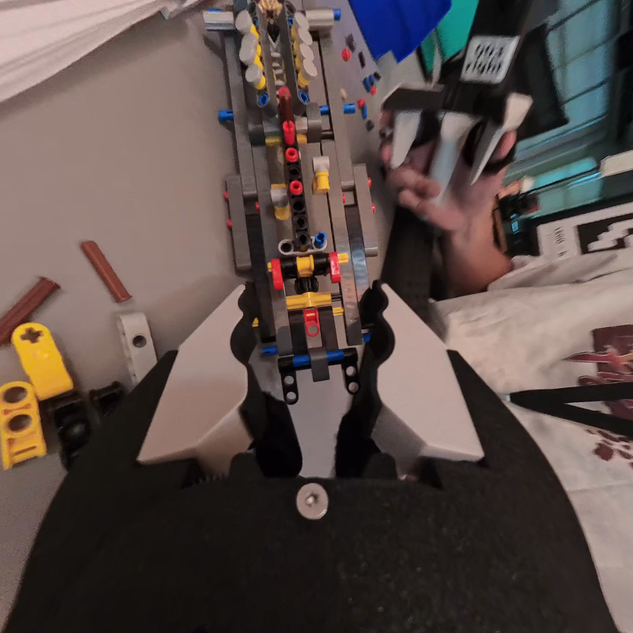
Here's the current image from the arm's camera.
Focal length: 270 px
3D distance between the spot at (208, 308) and the pale grey table at (113, 163) - 7.0 cm
3D distance between the spot at (571, 128) and the white beam at (135, 341) - 739.4 cm
3D distance between the spot at (84, 52) and the long grey lego chassis at (300, 205) - 9.8 cm
3D distance between the spot at (144, 196) and the spot at (355, 151) - 24.8 cm
3D distance between the spot at (565, 296) and the spot at (439, 412) - 32.2 cm
depth reading for the white beam at (135, 341) - 10.3 cm
